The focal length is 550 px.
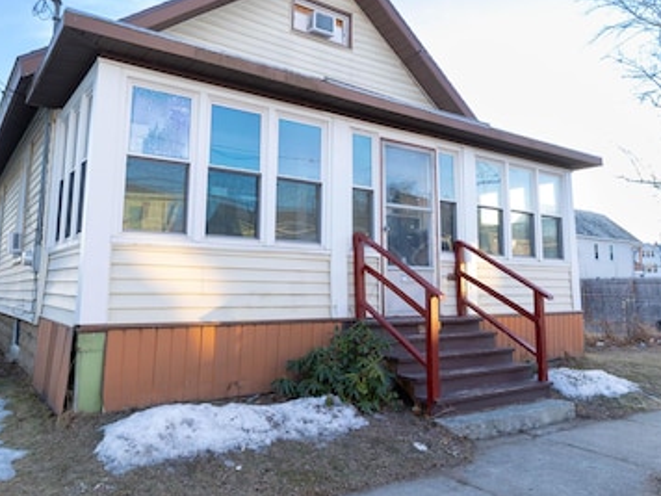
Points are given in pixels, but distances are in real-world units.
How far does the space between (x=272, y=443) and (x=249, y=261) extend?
192cm

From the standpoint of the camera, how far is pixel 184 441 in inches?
162

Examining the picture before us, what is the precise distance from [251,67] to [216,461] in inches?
140

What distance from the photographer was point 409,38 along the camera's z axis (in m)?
7.76

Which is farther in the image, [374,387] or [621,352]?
[621,352]

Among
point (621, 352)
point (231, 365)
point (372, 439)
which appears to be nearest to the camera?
point (372, 439)

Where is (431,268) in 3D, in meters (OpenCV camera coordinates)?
(1.34, 0.25, 7.24)

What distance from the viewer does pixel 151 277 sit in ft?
16.6

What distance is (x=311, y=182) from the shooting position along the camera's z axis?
6200mm

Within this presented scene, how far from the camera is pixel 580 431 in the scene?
5.24 m

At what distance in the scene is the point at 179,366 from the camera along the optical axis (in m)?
5.09

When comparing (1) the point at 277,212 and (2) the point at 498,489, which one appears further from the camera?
(1) the point at 277,212

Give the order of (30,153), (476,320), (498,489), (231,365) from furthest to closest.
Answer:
(30,153) > (476,320) > (231,365) > (498,489)

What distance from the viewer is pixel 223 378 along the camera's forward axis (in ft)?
17.4

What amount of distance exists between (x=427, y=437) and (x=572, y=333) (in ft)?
16.2

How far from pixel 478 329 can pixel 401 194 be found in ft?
6.44

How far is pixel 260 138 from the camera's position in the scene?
585cm

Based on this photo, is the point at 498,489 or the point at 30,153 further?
the point at 30,153

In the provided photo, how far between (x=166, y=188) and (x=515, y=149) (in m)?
5.33

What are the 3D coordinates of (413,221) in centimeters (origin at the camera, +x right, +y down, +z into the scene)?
(110, -36, 722)

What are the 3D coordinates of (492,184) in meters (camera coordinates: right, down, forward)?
(2.45, -0.96, 8.13)

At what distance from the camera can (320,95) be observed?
5980mm

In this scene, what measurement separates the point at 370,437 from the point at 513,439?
1.40 m
